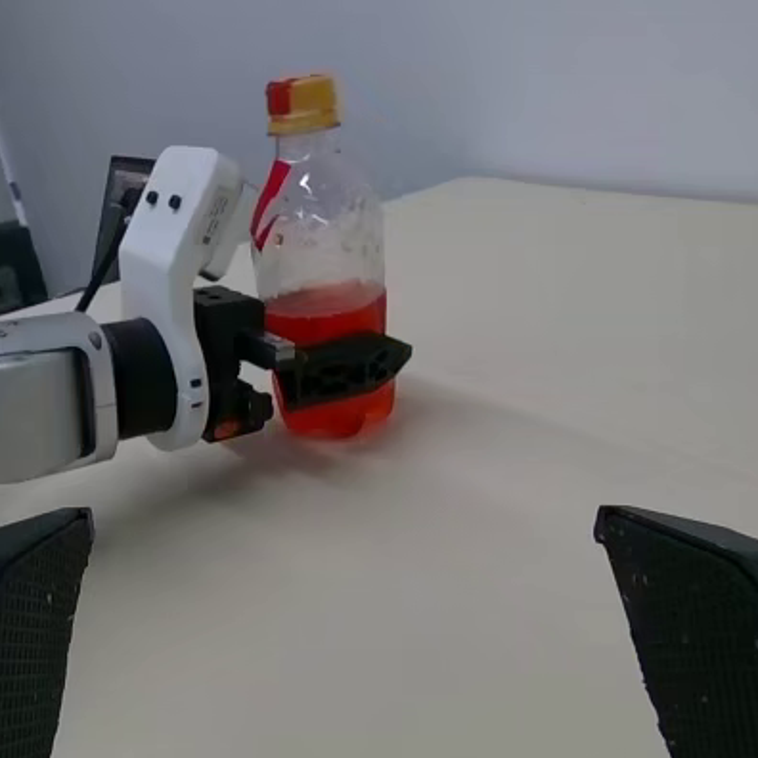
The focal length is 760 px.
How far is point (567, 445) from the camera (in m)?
0.365
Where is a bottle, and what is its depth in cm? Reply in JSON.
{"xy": [314, 228], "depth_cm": 33.7}
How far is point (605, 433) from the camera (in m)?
0.368
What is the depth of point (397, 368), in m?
0.370
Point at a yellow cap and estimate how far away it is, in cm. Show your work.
Pixel: (303, 104)
Edges: (269, 108), (336, 100)
Span in the image = sqrt((336 - 269)^2 + (108 - 100)^2) = 67 px
Real span: about 3.0 cm
Depth = focal length * real span / span in the image = 760 * 3.0 / 67 = 34.0 cm
